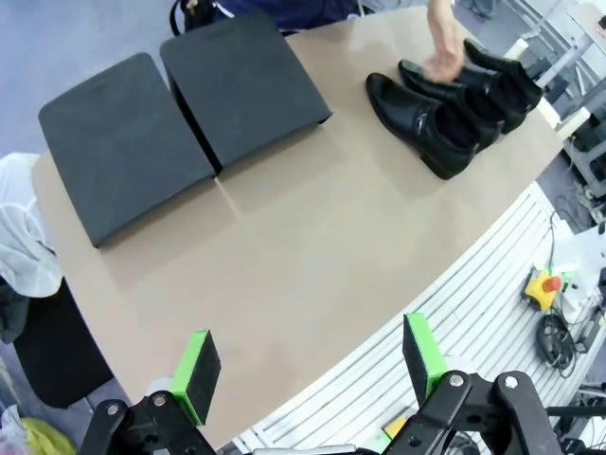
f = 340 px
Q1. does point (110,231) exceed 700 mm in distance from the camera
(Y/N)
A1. N

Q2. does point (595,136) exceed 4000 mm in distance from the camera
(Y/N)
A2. N

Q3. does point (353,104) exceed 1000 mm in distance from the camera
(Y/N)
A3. N

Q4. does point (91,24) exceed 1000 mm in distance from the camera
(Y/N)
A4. Y

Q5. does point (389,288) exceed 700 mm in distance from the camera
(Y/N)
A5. N

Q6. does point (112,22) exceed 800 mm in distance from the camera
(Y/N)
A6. Y

